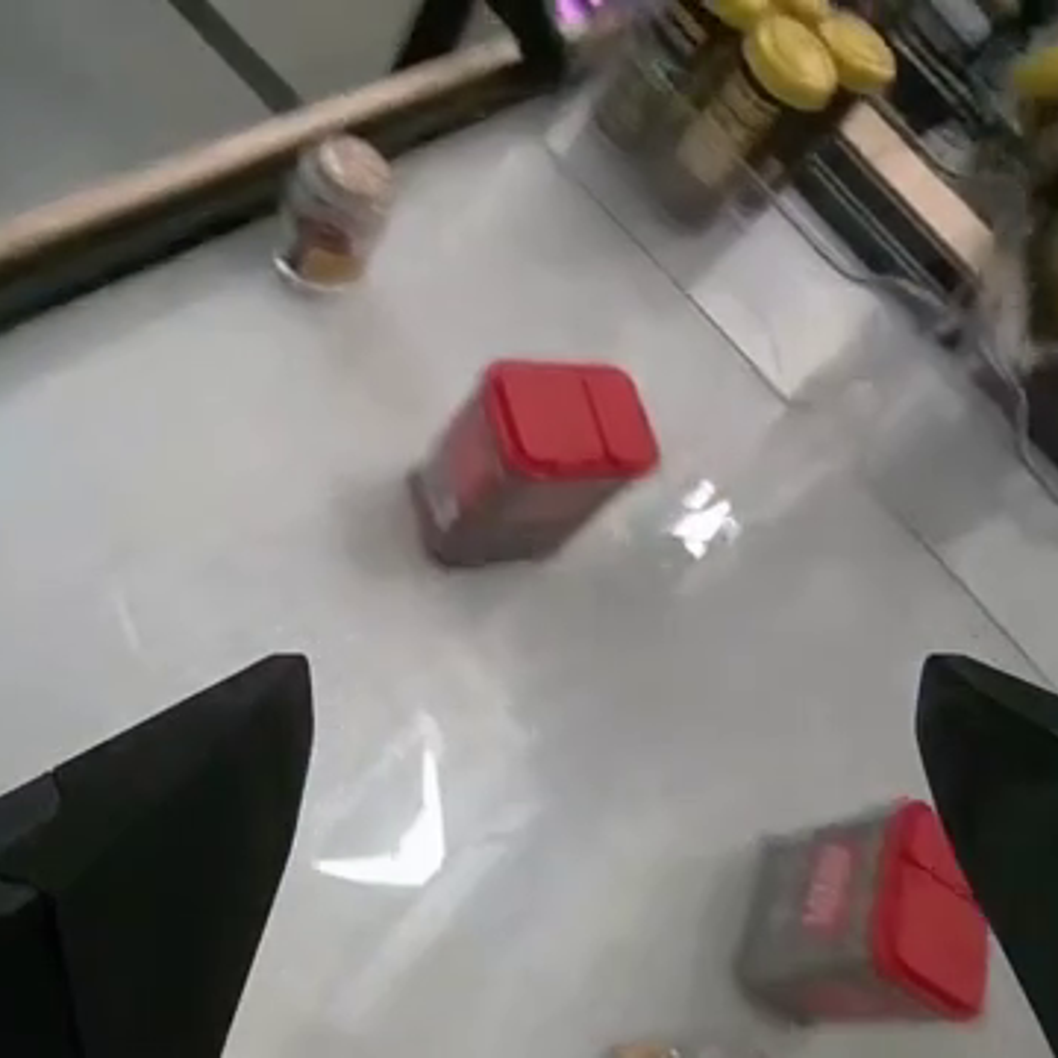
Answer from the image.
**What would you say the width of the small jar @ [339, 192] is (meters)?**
0.040 meters.

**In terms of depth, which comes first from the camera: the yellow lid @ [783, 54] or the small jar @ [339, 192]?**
The small jar.

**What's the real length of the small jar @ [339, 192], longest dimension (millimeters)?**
65 millimeters.

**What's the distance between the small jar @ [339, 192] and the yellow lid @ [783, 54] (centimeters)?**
25.1 centimeters.

